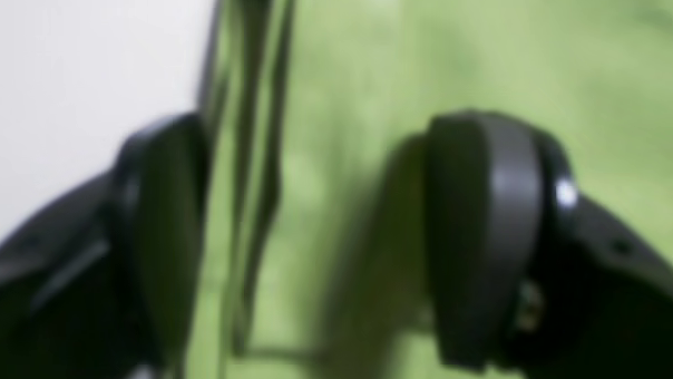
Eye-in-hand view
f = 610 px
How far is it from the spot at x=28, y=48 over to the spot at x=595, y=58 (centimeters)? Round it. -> 12cm
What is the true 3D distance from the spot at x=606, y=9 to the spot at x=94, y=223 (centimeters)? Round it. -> 11cm
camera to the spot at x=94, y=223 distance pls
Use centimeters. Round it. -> 8cm
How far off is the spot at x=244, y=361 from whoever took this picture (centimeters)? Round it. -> 12cm
